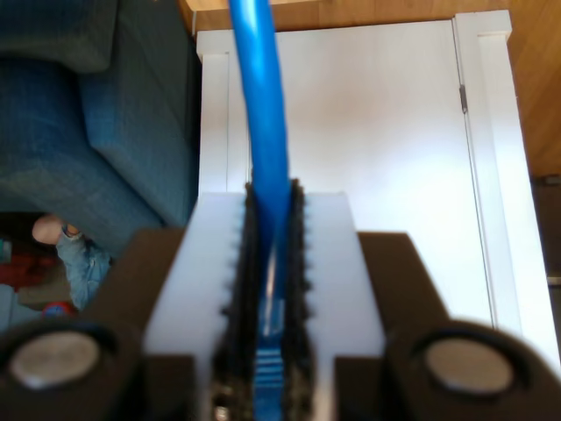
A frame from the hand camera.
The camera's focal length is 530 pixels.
Say whether point [422, 175] is located less than 4 m from the camera that shot this. Write 1 for yes and 0 for no.
Answer: 1
Find the depth of point [78, 242].
Answer: 2.21 m
camera to point [433, 85] distance pls
Answer: 1.77 m
How much farther from the viewer is point [403, 199] than point [87, 111]?
Answer: 0.59 m
